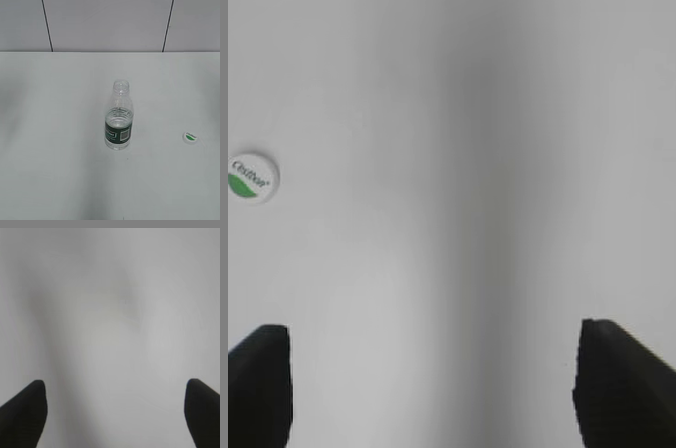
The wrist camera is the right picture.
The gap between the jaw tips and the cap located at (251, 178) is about 26.4 centimeters.
